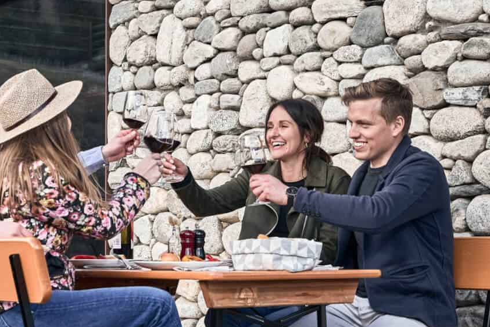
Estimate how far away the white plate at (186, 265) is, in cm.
364.6
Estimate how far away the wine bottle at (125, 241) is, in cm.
408.6
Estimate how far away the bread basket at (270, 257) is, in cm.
340.4
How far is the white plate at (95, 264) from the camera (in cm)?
366.0
